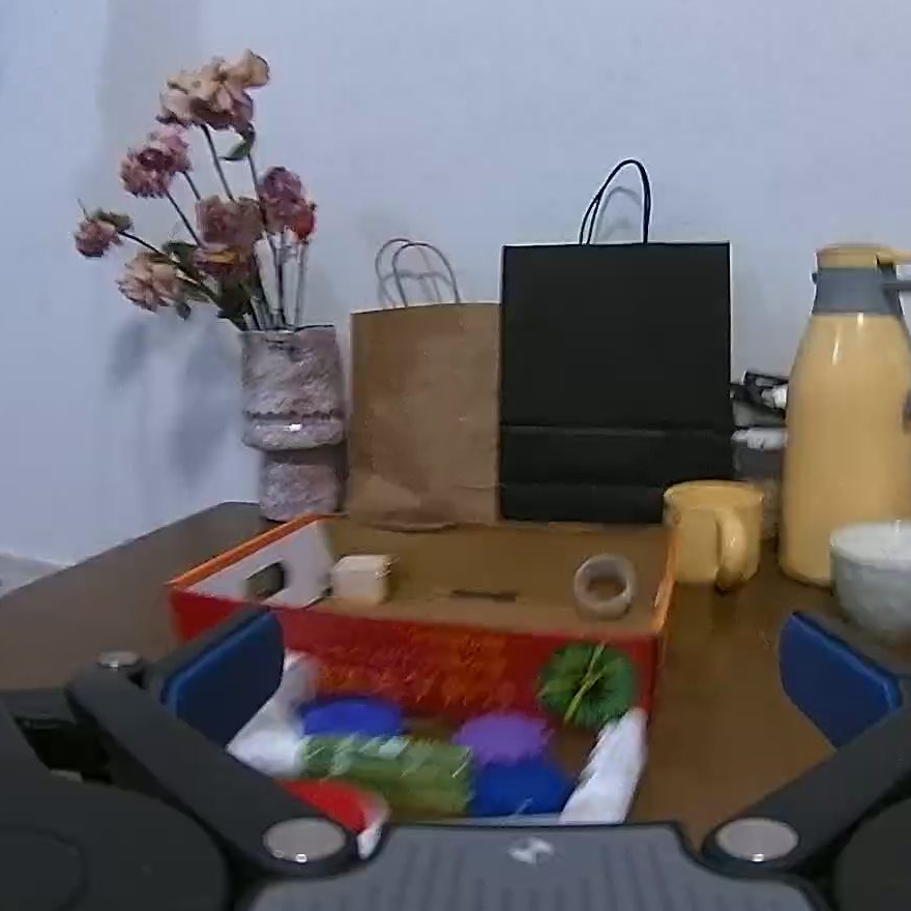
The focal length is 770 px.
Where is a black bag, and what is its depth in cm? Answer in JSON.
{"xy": [615, 407], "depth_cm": 81.7}
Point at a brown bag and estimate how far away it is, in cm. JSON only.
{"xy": [425, 364], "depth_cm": 91.0}
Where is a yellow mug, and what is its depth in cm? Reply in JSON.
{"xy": [713, 519], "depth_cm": 67.2}
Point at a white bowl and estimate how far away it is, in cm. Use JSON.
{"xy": [897, 575], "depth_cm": 51.3}
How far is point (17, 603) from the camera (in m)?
0.603
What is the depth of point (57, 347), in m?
1.112
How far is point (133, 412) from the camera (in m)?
1.092
